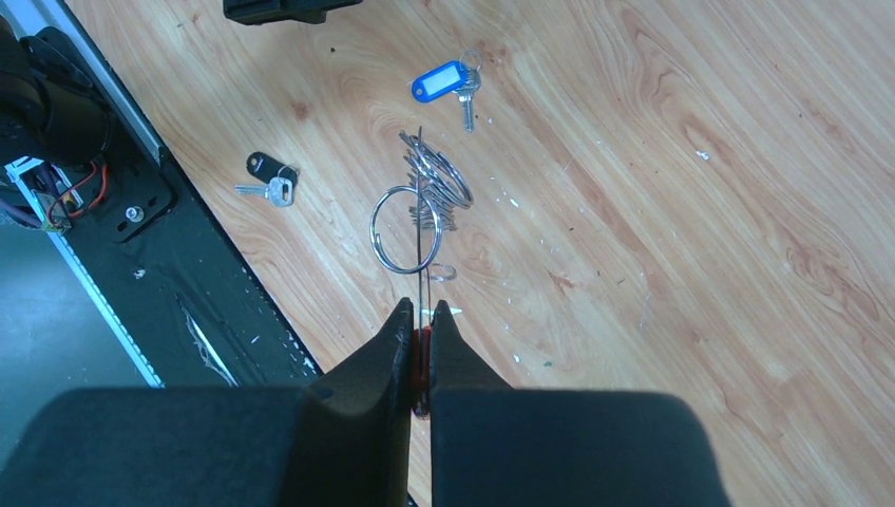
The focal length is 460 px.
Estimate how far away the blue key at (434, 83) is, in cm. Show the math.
Real size ≈ 4.8 cm
Endpoints: (413, 94), (466, 69)
Size in pixels = √((466 - 413)² + (94 - 69)²) = 59 px
Distance from the camera = focal length · real size / size in pixels = 460 · 4.8 / 59 = 37.4 cm
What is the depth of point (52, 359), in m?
0.399
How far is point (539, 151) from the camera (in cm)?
36.9
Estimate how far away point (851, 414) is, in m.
0.343
